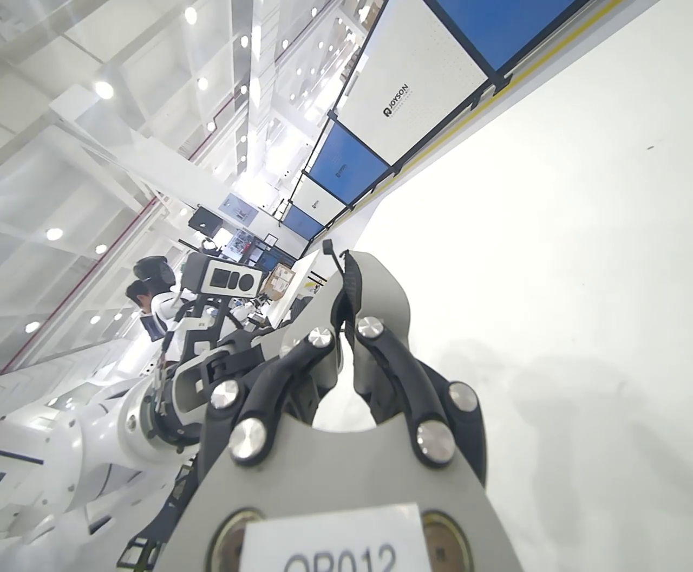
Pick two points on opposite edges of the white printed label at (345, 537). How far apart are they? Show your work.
Physical span ≈ 3.3 cm
Opposite edges: (244, 537), (424, 537)
Apparent span = 424 - 244 = 180 px
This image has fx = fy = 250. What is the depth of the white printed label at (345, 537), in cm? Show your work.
Distance = focal length × physical span / apparent span = 250 × 3.3 / 180 = 4.6 cm
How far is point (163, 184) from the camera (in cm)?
434.2
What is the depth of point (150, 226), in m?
5.570
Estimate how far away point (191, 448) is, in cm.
20.3
